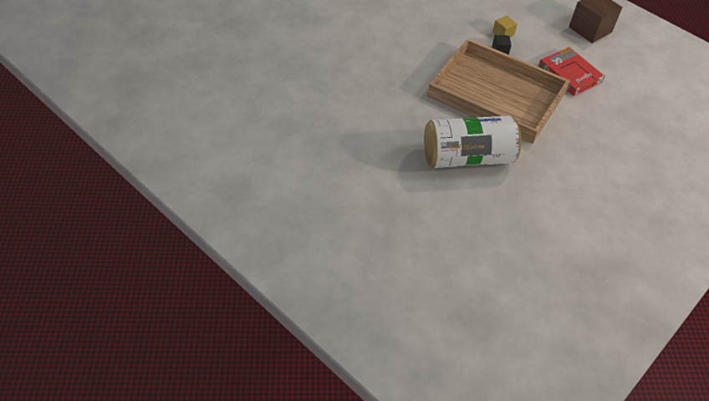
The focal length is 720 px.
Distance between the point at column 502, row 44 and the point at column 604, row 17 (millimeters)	172
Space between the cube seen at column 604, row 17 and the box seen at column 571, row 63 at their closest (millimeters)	54
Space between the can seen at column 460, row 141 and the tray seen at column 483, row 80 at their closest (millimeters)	18
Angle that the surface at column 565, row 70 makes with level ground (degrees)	0
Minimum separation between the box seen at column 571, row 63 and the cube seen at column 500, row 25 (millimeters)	77
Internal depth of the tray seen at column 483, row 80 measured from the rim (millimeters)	20
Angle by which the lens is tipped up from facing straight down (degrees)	38
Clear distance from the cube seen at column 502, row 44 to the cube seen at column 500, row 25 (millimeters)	13
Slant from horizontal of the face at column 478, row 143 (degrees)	47
